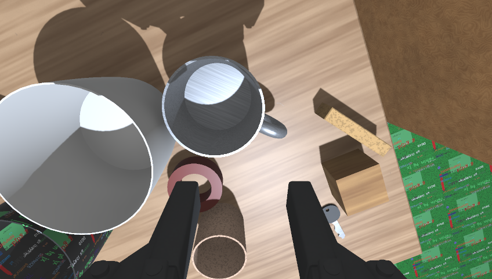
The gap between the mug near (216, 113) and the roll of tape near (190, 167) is 30mm.
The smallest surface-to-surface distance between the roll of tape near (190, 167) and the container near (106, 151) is 11mm.
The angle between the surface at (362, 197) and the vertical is 90 degrees.
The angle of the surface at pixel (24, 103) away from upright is 0 degrees.
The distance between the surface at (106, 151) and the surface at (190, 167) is 84mm.
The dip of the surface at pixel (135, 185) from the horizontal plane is 87 degrees.
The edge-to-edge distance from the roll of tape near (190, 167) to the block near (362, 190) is 103mm.
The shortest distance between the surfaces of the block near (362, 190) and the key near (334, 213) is 11mm.
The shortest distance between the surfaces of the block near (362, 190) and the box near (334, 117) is 6mm.
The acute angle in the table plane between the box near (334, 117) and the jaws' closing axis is 31 degrees.
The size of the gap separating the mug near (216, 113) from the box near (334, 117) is 36mm.
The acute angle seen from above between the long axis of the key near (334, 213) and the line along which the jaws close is 60 degrees.
